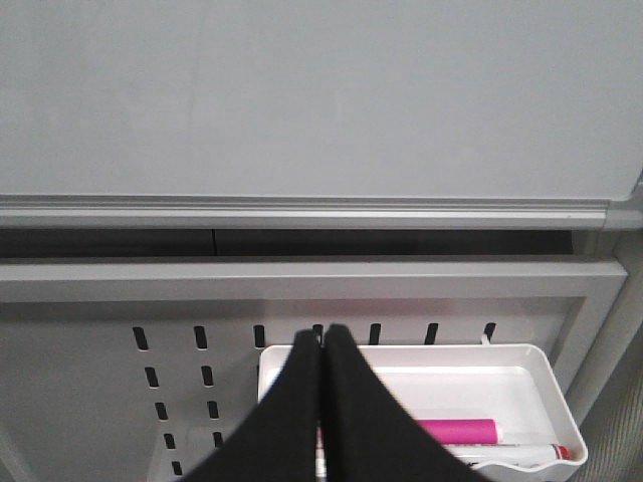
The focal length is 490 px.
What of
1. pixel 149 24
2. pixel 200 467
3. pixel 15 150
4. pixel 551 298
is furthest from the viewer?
pixel 551 298

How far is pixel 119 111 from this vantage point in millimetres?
235

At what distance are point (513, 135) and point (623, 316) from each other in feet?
0.58

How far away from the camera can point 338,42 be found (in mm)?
221

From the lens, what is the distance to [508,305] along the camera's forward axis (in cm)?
34.1

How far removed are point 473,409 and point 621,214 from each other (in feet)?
0.51

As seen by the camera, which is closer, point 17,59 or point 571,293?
point 17,59

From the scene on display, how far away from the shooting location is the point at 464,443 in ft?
1.02

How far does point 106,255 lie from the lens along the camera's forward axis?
0.29 metres

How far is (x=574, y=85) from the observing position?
23.9 cm

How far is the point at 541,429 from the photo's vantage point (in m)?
0.32

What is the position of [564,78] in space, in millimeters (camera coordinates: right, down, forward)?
(114, -72, 236)

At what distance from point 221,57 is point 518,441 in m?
0.29

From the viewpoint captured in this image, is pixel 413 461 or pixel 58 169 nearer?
pixel 413 461

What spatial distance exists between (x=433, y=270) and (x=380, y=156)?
0.09 meters

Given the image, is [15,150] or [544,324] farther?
[544,324]

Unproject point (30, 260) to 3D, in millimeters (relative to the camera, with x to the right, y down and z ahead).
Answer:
(-173, 18, 291)

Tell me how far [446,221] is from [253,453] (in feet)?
0.75

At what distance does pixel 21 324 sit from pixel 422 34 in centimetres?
30.0

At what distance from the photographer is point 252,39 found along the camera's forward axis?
0.22 m

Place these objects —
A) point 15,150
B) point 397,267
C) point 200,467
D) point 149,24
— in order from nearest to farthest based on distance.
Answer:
point 200,467
point 149,24
point 15,150
point 397,267

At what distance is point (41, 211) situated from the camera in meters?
0.26

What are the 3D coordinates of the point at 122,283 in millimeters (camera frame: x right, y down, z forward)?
(-121, 32, 294)
